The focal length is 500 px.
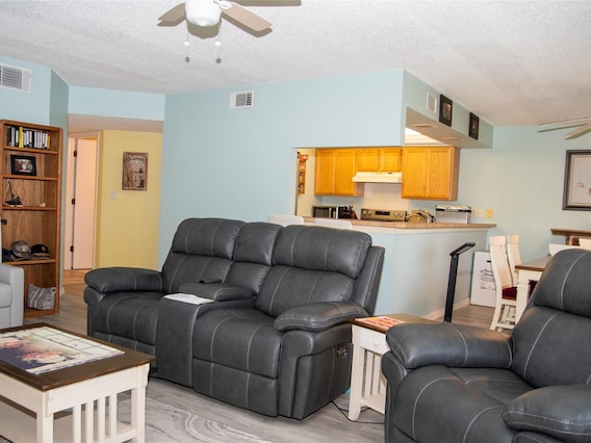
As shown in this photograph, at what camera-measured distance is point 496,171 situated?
24.0 ft

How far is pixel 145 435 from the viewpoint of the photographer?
102 inches

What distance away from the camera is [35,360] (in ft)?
7.51

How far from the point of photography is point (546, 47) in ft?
12.1

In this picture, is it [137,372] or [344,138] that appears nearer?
[137,372]

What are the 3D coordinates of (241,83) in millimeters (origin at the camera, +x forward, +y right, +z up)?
(5482, -587, 1509)

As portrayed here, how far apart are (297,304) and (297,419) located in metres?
0.74

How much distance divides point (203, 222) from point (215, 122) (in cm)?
206

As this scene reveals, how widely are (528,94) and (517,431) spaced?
4439mm

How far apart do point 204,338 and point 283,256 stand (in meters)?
0.84

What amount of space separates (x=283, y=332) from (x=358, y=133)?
2.57 meters

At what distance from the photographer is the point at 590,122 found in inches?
189

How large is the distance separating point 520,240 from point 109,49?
588 cm

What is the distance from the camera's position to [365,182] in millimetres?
8007

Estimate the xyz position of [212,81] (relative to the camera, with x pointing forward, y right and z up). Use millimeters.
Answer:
(5441, -898, 1520)

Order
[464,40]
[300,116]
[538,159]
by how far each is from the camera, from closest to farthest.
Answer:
[464,40] → [300,116] → [538,159]

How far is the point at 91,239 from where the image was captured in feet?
26.5

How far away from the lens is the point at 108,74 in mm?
5313

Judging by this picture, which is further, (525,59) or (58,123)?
(58,123)

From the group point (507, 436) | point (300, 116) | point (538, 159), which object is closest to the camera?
point (507, 436)

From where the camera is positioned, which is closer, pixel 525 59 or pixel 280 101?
pixel 525 59

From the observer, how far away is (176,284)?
3.91 m

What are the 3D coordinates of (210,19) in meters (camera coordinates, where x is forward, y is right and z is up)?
(2.45, -0.41, 0.99)
